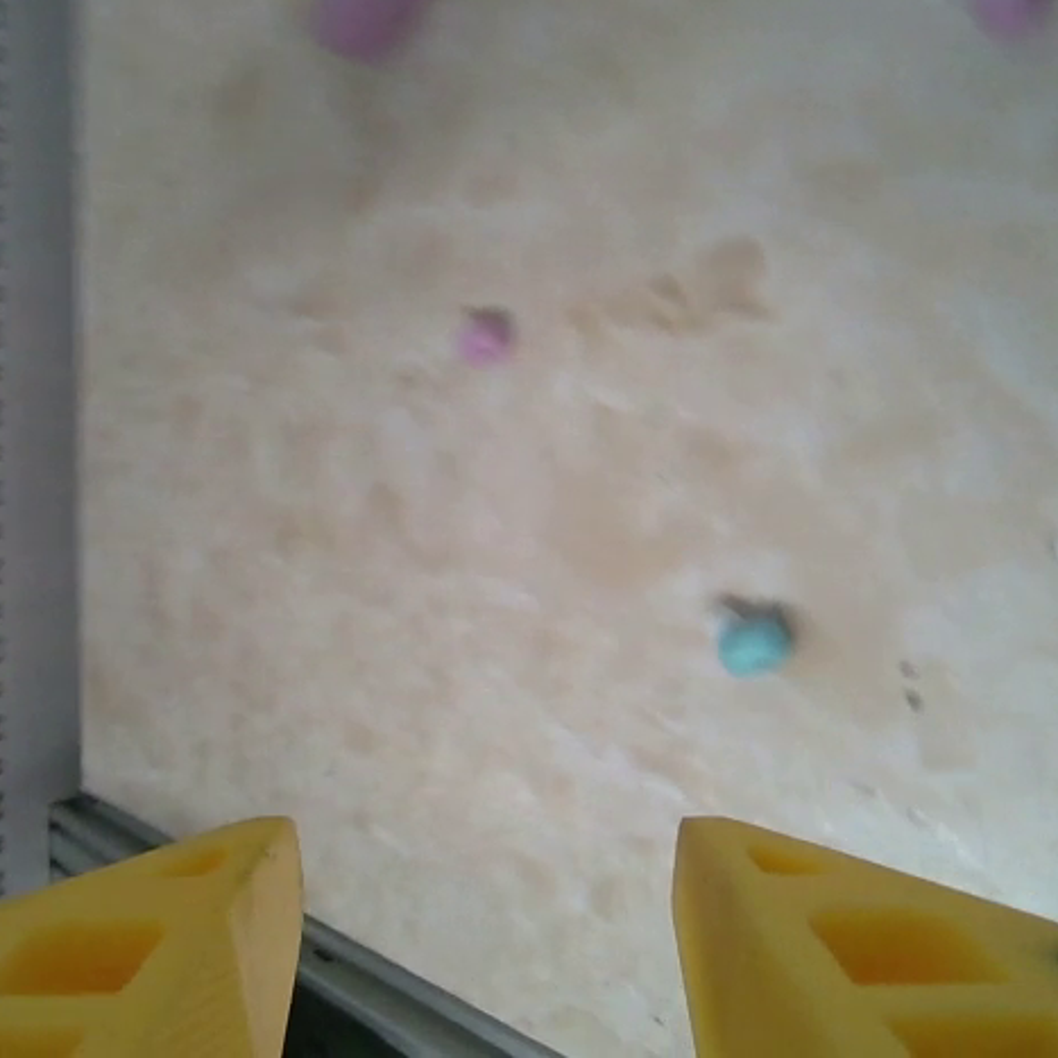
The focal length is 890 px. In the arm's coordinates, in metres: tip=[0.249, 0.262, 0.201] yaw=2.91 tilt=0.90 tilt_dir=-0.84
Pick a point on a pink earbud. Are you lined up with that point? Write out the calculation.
Pink earbud: pixel (483, 334)
Where the gripper would land, going straight down: (1018, 664)
Gap right in the picture ≈ -0.179 m
Gap up in the picture ≈ 0.111 m
Picture right, in the arm's axes = (cos(yaw), sin(yaw)) = (cos(2.91), sin(2.91)) = (-0.973, 0.230)
Picture up, in the arm's axes = (-sin(yaw), cos(yaw)) = (-0.230, -0.973)
Move = gap right · picture right + gap up · picture up = -0.179 · (-0.973, 0.230) + 0.111 · (-0.230, -0.973) = (0.149, -0.149) m
Goal = tip + move = (0.249, 0.262) + (0.149, -0.149) = (0.398, 0.113) m
Distance to move = √(0.149² + (-0.149)²) = 0.211 m
Lined up (within 0.02 m)? 0.211 ≥ 0.02, so no
